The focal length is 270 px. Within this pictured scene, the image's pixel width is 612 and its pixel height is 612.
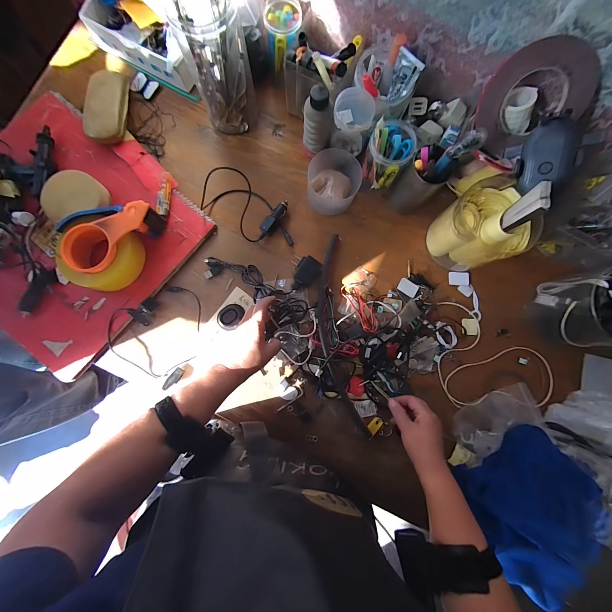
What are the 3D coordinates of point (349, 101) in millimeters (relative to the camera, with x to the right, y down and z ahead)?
(70, -329, 433)

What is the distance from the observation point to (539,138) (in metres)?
0.364

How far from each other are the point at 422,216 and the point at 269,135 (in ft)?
1.147

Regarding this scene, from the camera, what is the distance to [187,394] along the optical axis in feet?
1.089

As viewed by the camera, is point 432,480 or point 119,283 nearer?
point 432,480

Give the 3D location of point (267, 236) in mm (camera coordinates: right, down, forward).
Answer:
(-73, -133, 515)

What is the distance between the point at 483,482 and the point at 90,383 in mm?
1144

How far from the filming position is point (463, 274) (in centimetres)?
51.6

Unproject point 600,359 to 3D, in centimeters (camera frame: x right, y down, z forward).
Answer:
(55.0, 10.0, 50.4)

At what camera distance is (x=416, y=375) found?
1.634 ft

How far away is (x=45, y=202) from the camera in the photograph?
1.512 feet

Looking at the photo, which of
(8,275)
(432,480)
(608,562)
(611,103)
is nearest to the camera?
(432,480)

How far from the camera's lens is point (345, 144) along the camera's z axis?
1.727 feet

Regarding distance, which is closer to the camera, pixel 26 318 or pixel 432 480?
pixel 432 480

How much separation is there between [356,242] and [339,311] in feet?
0.455

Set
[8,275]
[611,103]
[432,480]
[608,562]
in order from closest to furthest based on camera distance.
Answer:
[432,480], [611,103], [8,275], [608,562]

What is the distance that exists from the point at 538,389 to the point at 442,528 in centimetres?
33.6

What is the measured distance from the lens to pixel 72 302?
18.50 inches

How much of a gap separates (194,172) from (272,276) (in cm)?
25.9

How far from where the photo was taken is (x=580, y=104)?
0.383 metres

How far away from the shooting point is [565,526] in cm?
42.3

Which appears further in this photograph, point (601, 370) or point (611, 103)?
point (601, 370)

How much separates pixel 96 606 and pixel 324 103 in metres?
0.581
